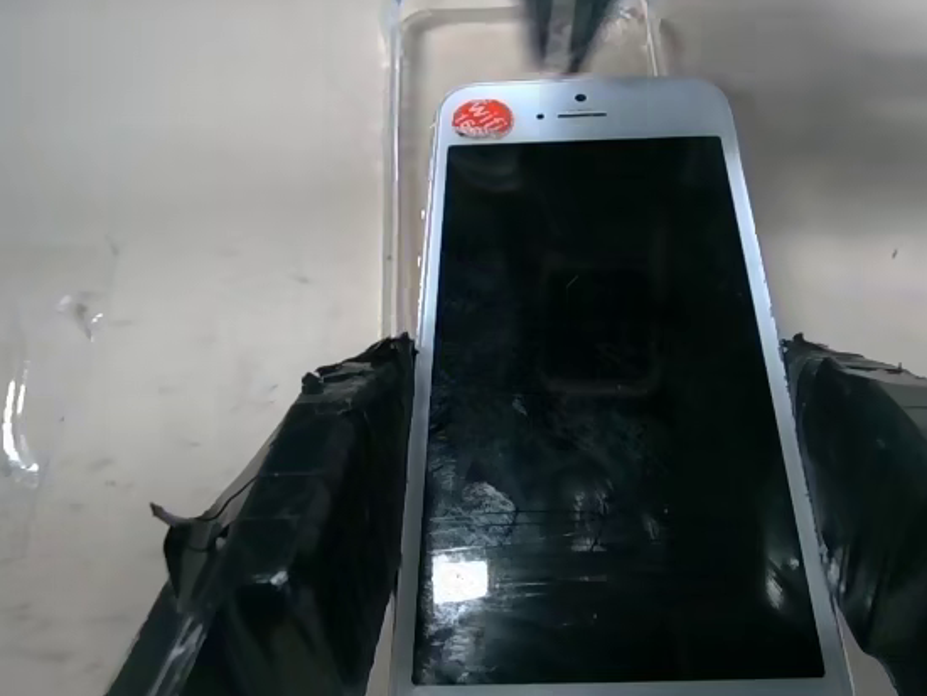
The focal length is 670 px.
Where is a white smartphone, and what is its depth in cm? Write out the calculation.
Position in the image: (590, 418)
Endpoints: (415, 397), (787, 397)
Size in pixels = 787 - 415 = 372 px
Actual size ~ 5.3 cm
Depth = focal length * actual size / size in pixels = 670 * 5.3 / 372 = 9.5 cm
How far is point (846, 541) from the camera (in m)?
0.078
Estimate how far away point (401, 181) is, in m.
0.134
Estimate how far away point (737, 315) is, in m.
0.102
